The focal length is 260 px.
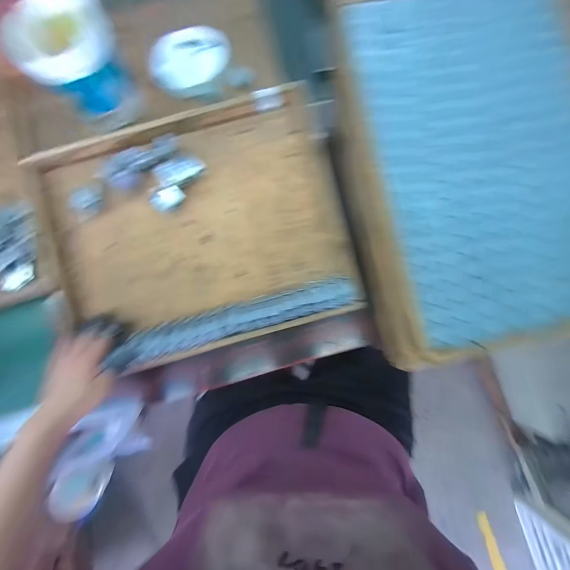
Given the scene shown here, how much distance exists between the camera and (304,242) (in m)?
0.47

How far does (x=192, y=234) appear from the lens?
0.48 m

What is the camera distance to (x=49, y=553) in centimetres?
78.0

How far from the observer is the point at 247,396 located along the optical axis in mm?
455

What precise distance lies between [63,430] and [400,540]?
0.42 m

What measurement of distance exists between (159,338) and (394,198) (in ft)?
1.37

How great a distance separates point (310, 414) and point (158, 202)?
1.399ft

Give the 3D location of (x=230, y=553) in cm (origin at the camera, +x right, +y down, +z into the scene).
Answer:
(-4.1, 20.3, 19.3)

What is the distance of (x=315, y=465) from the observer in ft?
0.98

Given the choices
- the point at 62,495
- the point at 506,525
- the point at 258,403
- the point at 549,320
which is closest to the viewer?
the point at 549,320

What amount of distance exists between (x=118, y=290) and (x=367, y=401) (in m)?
0.51

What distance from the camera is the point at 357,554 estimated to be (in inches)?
7.42

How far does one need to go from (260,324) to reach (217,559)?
0.887ft

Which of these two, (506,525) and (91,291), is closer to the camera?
(91,291)

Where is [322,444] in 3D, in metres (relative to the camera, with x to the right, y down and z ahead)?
(0.048, 0.205, 0.330)

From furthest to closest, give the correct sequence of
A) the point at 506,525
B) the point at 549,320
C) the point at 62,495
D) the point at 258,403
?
the point at 506,525 > the point at 62,495 > the point at 258,403 > the point at 549,320

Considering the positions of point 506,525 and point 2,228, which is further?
point 506,525

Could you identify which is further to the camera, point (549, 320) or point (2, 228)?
point (2, 228)

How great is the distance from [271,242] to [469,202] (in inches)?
11.92

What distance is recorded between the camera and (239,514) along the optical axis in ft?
0.72

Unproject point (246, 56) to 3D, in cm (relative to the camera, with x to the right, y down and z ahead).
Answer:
(-10.3, -61.2, 70.7)

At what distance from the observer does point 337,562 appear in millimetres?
187

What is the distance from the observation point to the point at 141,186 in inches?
17.83
